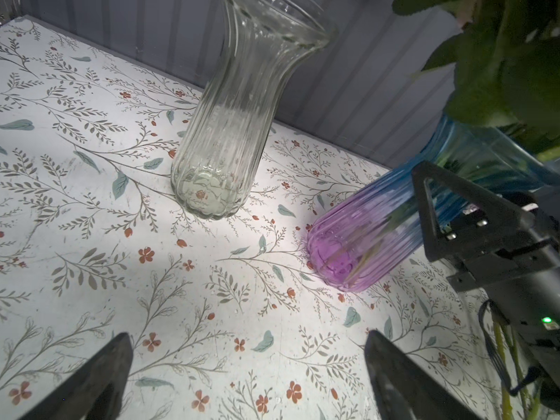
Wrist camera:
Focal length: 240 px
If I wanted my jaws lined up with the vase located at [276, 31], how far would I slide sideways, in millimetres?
Measured left/right from the fingertips, the vase located at [276, 31] sits 20 mm right.
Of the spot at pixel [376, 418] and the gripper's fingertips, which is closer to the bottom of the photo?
The spot at pixel [376, 418] is closer to the bottom edge than the gripper's fingertips.
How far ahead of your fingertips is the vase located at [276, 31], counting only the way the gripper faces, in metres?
The forward offset of the vase located at [276, 31] from the gripper's fingertips along the gripper's pointing direction is 0.12 m.
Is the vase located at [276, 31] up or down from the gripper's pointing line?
To aim directly at the vase located at [276, 31], the end effector must shift, in its own frame, up.
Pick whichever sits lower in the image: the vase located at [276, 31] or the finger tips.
In the image, the finger tips appear lower than the vase located at [276, 31].
